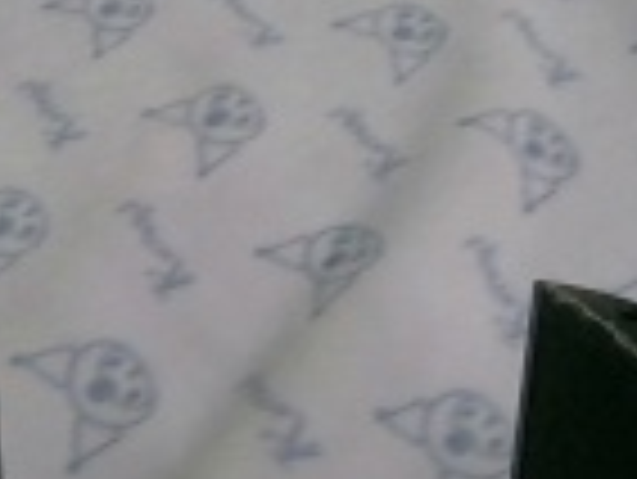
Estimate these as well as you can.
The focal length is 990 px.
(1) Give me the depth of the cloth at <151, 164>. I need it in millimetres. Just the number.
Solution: 243
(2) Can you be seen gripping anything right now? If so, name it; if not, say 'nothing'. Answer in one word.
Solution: Nothing
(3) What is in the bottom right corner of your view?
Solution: A dark, angular object
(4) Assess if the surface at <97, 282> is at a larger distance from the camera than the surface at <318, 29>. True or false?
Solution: False
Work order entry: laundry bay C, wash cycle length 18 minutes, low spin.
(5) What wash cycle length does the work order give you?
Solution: The wash cycle length is 18 minutes.
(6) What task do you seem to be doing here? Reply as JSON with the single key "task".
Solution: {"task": "approaching or handling a printed cloth"}
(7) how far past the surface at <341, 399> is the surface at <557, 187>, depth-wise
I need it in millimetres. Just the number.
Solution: 44
